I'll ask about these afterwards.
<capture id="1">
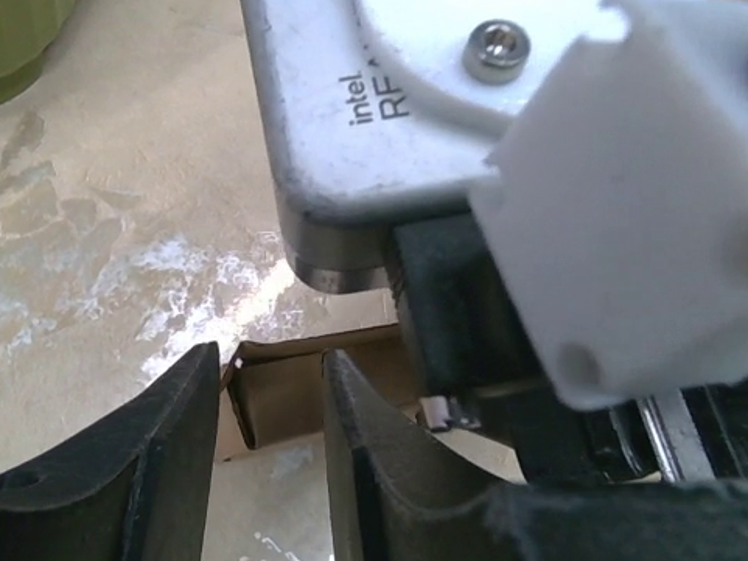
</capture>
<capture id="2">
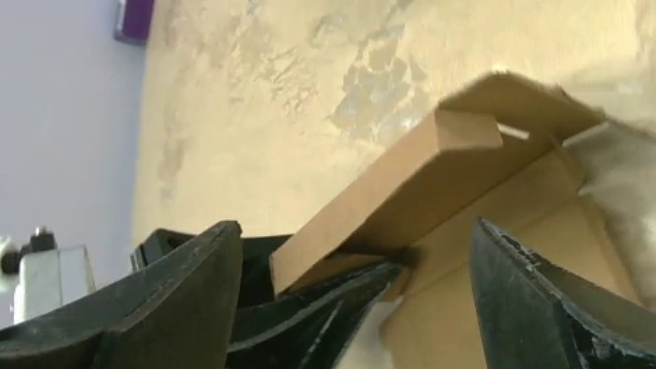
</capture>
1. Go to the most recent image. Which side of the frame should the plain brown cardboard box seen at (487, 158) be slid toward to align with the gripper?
Left
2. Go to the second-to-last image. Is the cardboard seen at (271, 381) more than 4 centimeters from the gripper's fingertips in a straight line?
No
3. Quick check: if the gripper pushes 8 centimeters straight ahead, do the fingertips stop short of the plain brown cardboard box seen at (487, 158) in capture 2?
No
